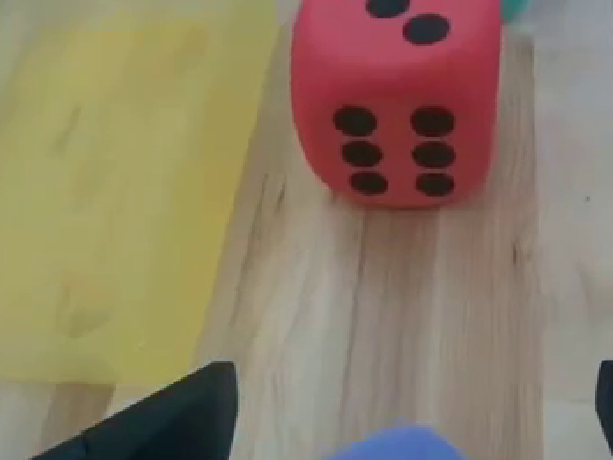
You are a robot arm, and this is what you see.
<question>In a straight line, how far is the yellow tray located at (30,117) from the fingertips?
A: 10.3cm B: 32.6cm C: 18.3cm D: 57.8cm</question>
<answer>B</answer>
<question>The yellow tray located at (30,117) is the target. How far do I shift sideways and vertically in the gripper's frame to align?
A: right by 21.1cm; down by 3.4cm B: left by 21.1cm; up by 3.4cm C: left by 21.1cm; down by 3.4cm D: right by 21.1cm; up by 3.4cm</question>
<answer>B</answer>
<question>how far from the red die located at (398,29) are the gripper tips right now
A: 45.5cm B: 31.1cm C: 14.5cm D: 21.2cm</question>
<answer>C</answer>
